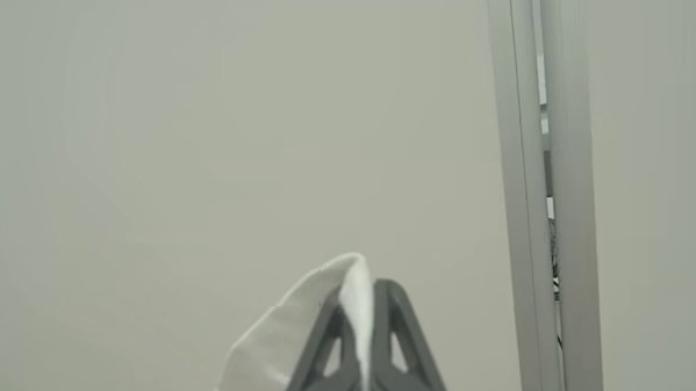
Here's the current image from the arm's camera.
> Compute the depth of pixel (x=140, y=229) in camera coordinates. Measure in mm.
526 mm
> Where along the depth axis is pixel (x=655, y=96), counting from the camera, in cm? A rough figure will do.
39 cm
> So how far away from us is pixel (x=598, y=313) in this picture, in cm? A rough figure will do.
43 cm
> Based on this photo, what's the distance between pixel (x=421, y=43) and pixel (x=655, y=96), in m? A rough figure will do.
0.17 m
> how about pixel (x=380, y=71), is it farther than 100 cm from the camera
no
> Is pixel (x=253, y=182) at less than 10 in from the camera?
no
